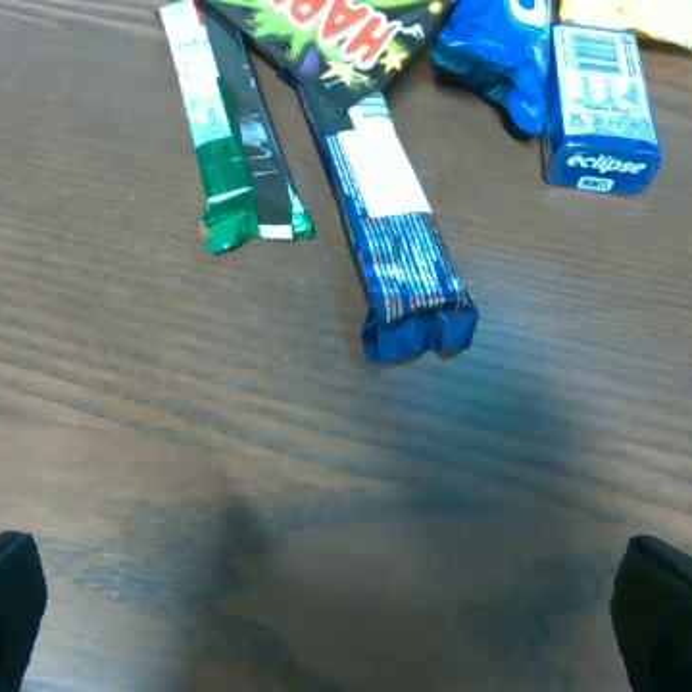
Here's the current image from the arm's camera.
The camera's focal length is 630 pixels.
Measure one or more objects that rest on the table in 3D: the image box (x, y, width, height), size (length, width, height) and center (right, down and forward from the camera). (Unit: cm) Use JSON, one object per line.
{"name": "blue snack bar", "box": [298, 88, 181, 275], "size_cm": [10.5, 3.5, 2.1], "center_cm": [1.2, -4.4, 22.0]}

